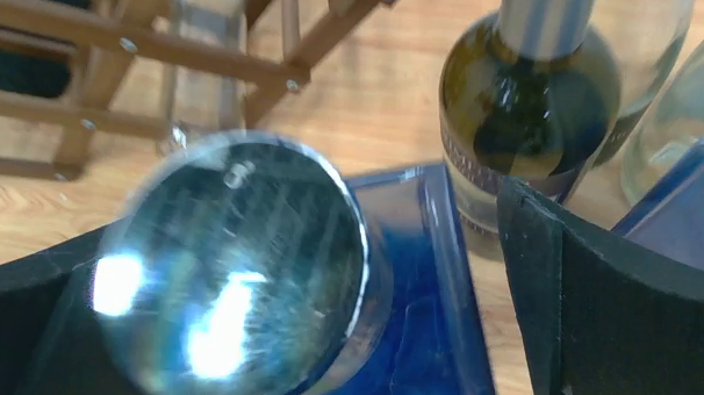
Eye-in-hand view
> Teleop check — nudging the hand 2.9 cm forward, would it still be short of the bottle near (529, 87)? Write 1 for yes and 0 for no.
1
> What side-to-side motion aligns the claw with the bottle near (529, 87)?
0.060 m to the right
